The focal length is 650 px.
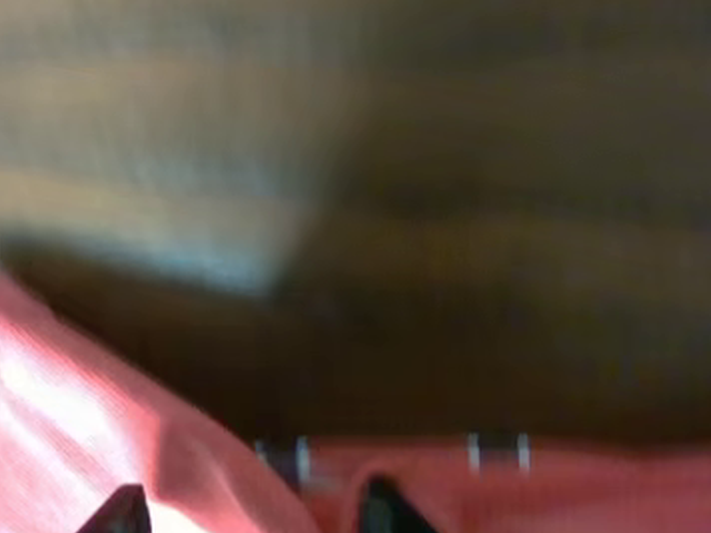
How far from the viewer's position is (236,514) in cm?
10.8

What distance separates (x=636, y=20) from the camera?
0.371 ft

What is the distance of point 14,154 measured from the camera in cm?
12.1

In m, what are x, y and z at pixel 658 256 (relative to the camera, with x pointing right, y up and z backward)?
(0.050, 0.001, -0.118)

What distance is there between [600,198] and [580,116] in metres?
0.014

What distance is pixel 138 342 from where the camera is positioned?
125mm

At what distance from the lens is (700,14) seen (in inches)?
4.44

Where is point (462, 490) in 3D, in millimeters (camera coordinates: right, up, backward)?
(19, -40, -120)

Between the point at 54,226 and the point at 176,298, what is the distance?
1.14 inches

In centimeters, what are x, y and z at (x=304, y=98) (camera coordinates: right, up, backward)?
(-0.9, 3.0, -11.7)

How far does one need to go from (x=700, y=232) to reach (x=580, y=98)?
3.0 centimetres

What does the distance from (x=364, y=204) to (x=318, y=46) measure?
0.029 metres

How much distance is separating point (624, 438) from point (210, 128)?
9.3 cm

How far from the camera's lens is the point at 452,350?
4.79 inches

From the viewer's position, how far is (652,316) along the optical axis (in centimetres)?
11.9

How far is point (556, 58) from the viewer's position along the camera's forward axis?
114 mm

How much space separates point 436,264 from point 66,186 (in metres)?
0.072

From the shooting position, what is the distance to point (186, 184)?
0.394 ft
